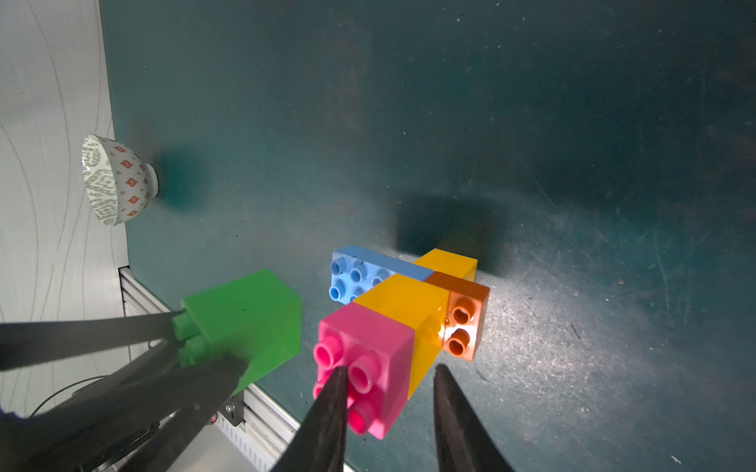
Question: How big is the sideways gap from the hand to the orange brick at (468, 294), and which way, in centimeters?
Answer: The left/right displacement of the orange brick at (468, 294) relative to the tool tip is 4.0 cm to the right.

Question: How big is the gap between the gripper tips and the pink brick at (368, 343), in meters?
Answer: The distance from the fingertips to the pink brick at (368, 343) is 0.018 m.

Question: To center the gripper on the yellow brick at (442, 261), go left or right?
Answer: Relative to the gripper, the yellow brick at (442, 261) is on the right.

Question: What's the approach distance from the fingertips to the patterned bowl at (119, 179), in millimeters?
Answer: Counting only the direction the gripper points, the patterned bowl at (119, 179) is ahead of the jaw tips by 273 mm.

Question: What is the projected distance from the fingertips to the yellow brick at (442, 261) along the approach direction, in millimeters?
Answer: Along the tool axis, the yellow brick at (442, 261) sits beyond the tool tip by 81 mm.

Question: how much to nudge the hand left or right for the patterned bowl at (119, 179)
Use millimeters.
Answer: For the fingers to line up with the patterned bowl at (119, 179), the hand should shift 349 mm to the left.

